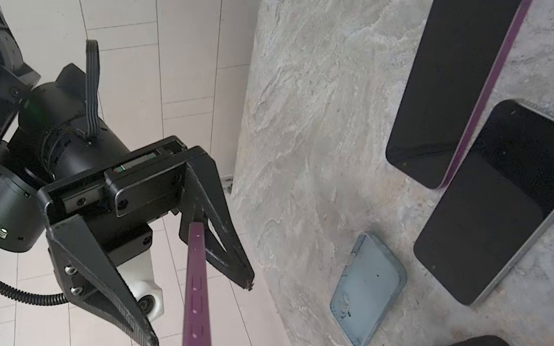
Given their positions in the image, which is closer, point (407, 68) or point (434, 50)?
point (434, 50)

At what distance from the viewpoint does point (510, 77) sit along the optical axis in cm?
31.6

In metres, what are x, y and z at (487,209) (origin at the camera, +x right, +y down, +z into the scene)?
(0.153, 0.032, 0.322)

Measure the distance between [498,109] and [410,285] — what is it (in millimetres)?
180

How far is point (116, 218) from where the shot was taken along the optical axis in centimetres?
20.5

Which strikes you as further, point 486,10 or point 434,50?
point 434,50

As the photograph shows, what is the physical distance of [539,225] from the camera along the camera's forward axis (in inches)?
11.51

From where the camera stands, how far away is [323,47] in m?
0.512

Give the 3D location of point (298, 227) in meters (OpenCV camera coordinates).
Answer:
(0.030, 0.091, 0.622)

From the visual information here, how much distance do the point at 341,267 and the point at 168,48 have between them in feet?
1.656

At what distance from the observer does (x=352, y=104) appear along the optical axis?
469 millimetres

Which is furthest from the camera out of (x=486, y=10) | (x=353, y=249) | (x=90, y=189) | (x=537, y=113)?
(x=353, y=249)

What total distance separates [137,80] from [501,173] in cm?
62.9

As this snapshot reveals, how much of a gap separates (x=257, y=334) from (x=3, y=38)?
0.687 m

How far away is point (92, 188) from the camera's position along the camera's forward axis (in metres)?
0.184

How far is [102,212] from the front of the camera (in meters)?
0.197

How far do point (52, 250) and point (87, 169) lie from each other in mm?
57

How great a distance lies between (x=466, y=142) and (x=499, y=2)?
9.0cm

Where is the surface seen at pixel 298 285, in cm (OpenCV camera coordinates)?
(3.4, 19.4, 64.5)

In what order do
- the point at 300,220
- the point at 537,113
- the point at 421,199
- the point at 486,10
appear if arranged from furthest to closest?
1. the point at 300,220
2. the point at 421,199
3. the point at 486,10
4. the point at 537,113

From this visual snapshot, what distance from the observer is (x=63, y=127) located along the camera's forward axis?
21.7 cm

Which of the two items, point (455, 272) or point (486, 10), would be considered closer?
point (486, 10)

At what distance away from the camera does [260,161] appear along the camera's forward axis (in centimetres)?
74.0
